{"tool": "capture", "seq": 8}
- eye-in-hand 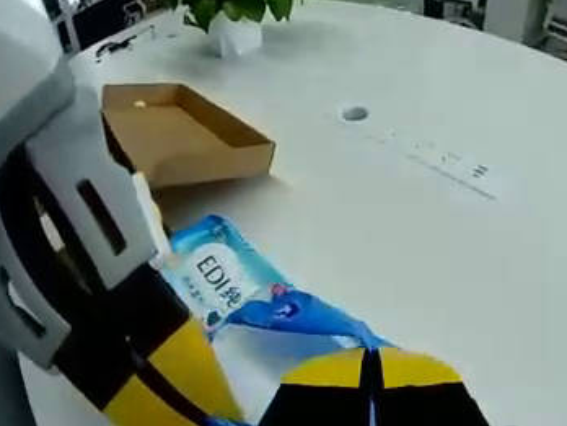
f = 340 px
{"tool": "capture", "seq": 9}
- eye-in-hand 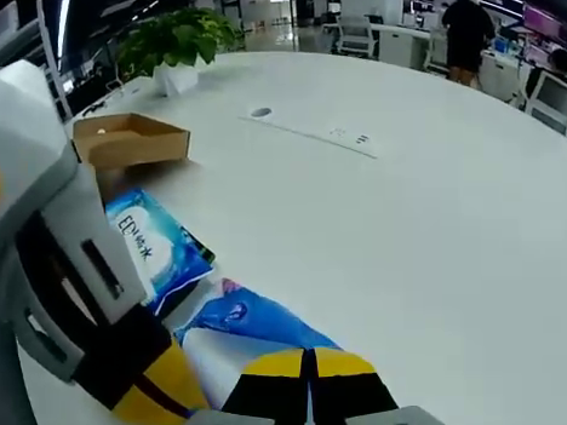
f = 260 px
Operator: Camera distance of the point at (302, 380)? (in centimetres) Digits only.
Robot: 7.3
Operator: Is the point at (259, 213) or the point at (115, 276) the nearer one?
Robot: point at (115, 276)
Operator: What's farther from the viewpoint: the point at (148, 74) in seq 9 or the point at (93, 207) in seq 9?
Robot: point at (148, 74) in seq 9
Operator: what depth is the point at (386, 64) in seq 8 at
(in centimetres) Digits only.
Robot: 62.4
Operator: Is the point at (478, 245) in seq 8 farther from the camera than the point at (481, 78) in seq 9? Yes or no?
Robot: No.
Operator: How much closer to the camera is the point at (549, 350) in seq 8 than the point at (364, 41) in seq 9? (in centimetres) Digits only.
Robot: 222.6
